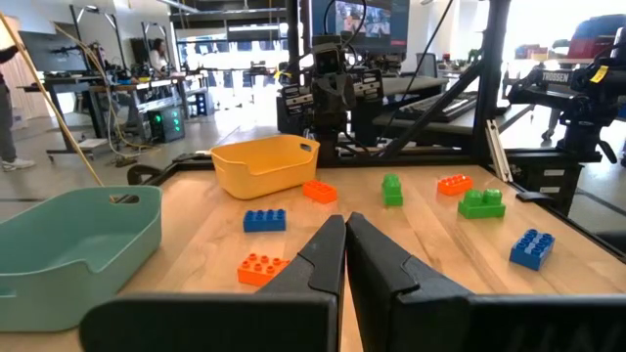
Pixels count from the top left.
If the small green studded plastic brick at (481, 205) were pushed a little toward the left edge of the frame, would it get farther from the centre?
[1] no
[2] yes
1
If a hand at the photo's centre retreats from the small blue studded plastic block at (531, 249), does it go right or left?
[1] right
[2] left
2
If the two vertical halves of the frame changed places, would the small blue studded plastic block at (531, 249) be found to the left of the centre line?
[1] yes
[2] no
1
If this scene were split into depth-ordered layers for compositing, would the layer for the small blue studded plastic block at (531, 249) sit below the layer for the orange studded brick at (453, 186)?
[1] no
[2] yes
1
If this photo were rotated 90 degrees counterclockwise, would the orange studded brick at (453, 186) end up nearer the top or bottom?
[1] top
[2] bottom
1
If a scanner read this picture from top to bottom, which of the small blue studded plastic block at (531, 249) or the orange studded brick at (453, 186) would get scanned last?
[1] the small blue studded plastic block
[2] the orange studded brick
1
